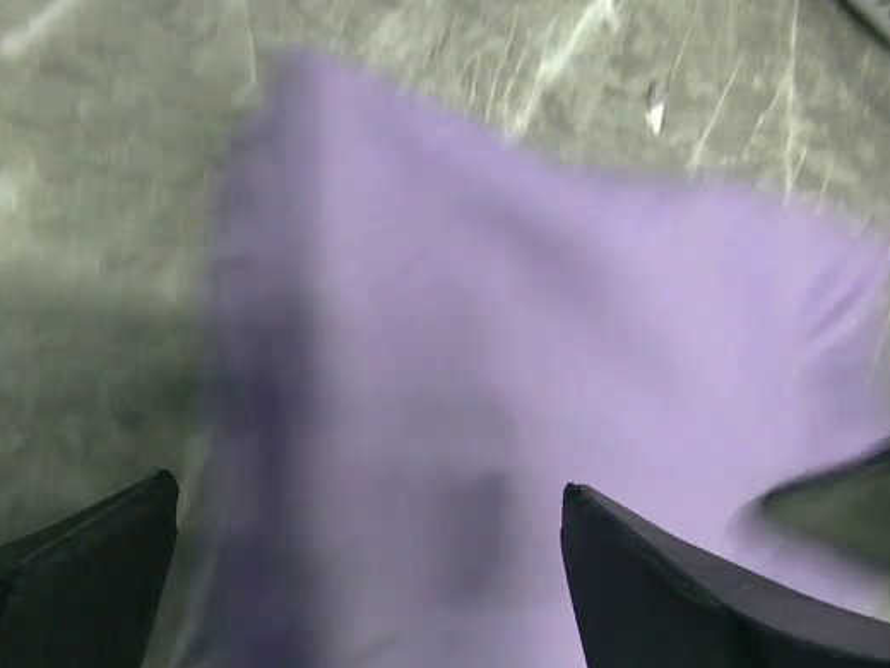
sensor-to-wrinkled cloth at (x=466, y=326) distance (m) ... 0.195
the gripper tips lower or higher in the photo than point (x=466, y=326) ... lower
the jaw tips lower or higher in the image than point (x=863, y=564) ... higher
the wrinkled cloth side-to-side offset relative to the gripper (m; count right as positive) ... 0.026
